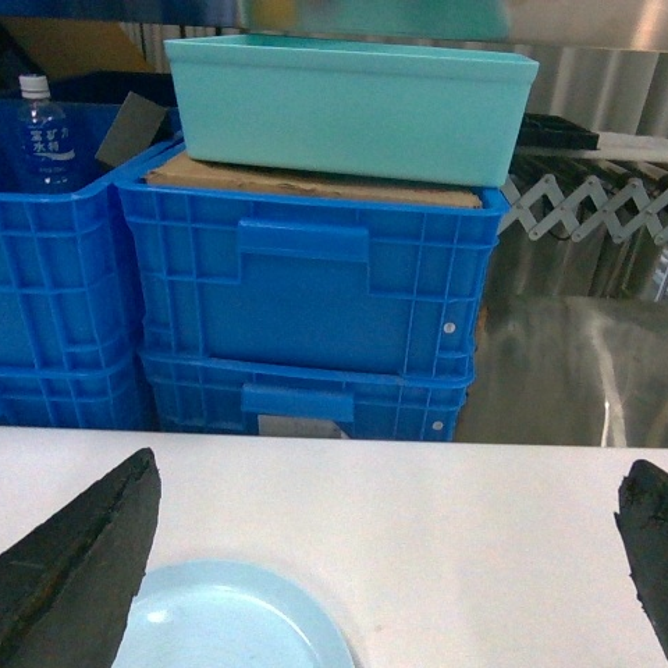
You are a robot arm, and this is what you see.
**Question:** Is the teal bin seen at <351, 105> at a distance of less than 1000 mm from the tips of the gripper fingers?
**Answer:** yes

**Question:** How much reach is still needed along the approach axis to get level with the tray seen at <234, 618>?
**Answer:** It's 13.1 cm.

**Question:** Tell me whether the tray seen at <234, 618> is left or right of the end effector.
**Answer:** That's left.

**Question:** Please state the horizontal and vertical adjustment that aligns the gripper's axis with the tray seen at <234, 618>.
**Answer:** The gripper should go 7.4 cm to the left and 24.3 cm down.

